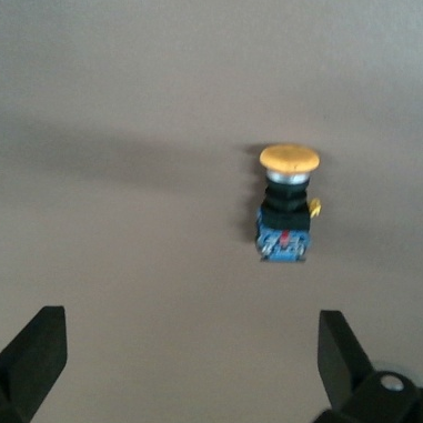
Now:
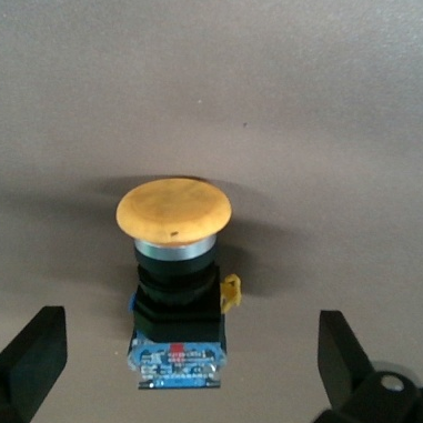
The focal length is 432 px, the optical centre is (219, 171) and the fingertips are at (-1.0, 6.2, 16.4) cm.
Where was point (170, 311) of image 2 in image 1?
[282, 212]
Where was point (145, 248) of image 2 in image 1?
[271, 175]
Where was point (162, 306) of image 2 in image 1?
[277, 209]
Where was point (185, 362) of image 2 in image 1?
[288, 244]
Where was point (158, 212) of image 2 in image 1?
[278, 157]
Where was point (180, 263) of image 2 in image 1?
[289, 185]
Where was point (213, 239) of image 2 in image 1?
[307, 176]
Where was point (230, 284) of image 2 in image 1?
[314, 203]
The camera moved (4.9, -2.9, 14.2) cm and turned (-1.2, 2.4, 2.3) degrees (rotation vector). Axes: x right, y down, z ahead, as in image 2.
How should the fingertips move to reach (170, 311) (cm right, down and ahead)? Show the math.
Match in image 1: (282, 212)
Lens distortion: small
With the camera's turn undone = (282, 212) rotated by (1.2, -2.4, -2.3) degrees = (265, 201)
Parallax in y = 201 − 311 = -110 px
Pixels from centre = 201 − 171 = 30 px
Depth = (focal length × move down − pixels from centre × move ahead) / parallax = (432 × (-2.9) − 30 × 14.2) / (-110) = (-1252.8 − 426) / (-110) = -1678.8 / (-110) = 15.3 cm
Right of the camera = (x − centre x) × depth / focal length = (170 − 219) × 15.3 / 432 = -1.7 cm
Down from the camera = (y − centre y) × depth / focal length = (311 − 171) × 15.3 / 432 = 5.0 cm
Offset = (right, down, depth) − fingertips = (-1.7, 5.0, 15.3) − (-1.0, 6.2, 16.4) = (-0.7, -1.2, -1.1) cm
Between the fingers? maybe
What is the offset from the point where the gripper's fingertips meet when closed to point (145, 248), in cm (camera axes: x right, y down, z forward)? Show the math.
Match in image 1: (271, 175)
Lens distortion: small
With the camera's turn undone = (271, 175) rotated by (1.2, -2.4, -2.3) degrees = (253, 164)
Parallax in x = 253 − 145 = 108 px
Pixels from centre = 253 − 219 = 34 px
Depth = (focal length × move right − pixels from centre × move ahead) / parallax = (432 × 4.9 − 34 × 14.2) / 108 = (2116.8 − 482.8) / 108 = 1634 / 108 = 15.1 cm
Right of the camera = (x − centre x) × depth / focal length = (145 − 219) × 15.1 / 432 = -2.6 cm
Down from the camera = (y − centre y) × depth / focal length = (248 − 171) × 15.1 / 432 = 2.7 cm
Offset = (right, down, depth) − fingertips = (-2.6, 2.7, 15.1) − (-1.0, 6.2, 16.4) = (-1.6, -3.5, -1.3) cm
Between the fingers? no
